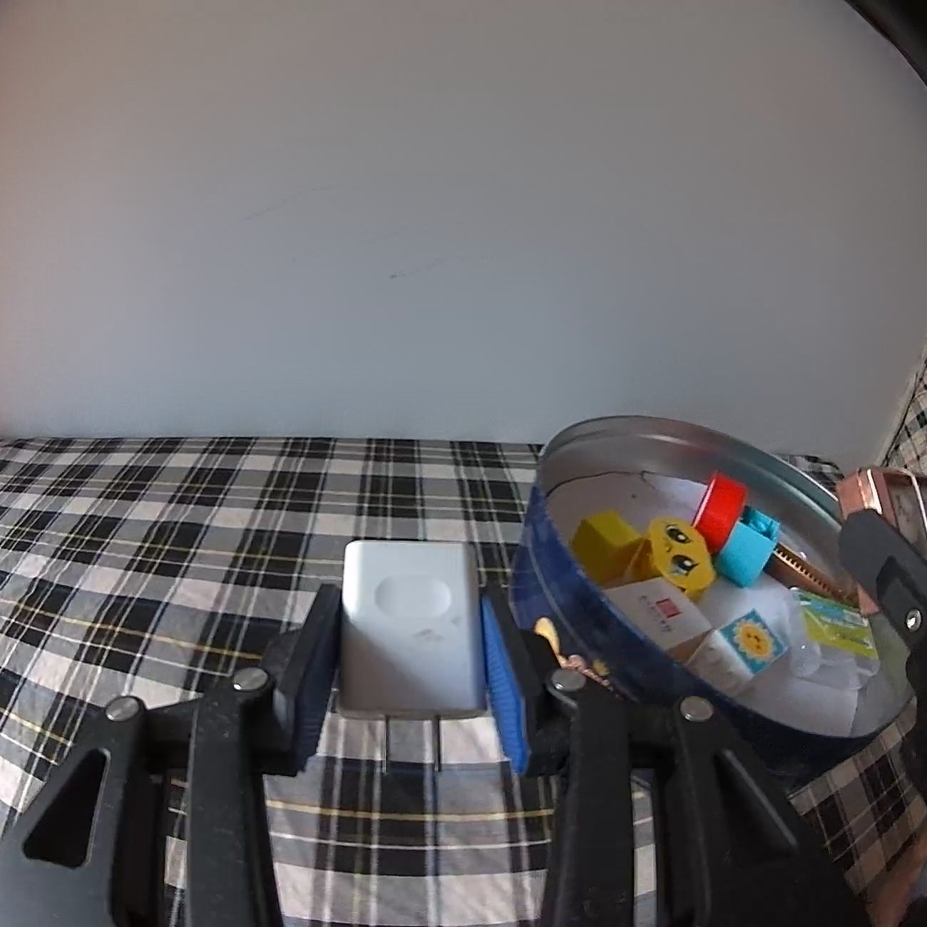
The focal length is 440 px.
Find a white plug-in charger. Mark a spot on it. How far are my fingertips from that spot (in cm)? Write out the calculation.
Where the fingertips would meet: pixel (408, 601), depth ≈ 13.1 cm
White plug-in charger: pixel (406, 628), depth ≈ 10.4 cm
Forward = object depth - fingertip depth = 10.4 - 13.1 = -2.7 cm
Right of the fingertips ≈ 0.0 cm
Down from the fingertips ≈ 0.0 cm
Straight-line distance = sqrt(forward^2 + right^2 + down^2) = sqrt((-2.7)^2 + 0.0^2 + 0.0^2) = 2.7 cm
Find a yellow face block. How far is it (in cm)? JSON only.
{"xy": [679, 557], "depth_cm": 20.0}
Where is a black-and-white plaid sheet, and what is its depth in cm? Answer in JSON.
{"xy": [102, 543], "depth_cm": 23.6}
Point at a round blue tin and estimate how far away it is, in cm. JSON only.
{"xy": [572, 628], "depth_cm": 15.0}
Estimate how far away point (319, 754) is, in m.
0.15
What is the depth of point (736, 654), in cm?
14.2
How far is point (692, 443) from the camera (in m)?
0.29
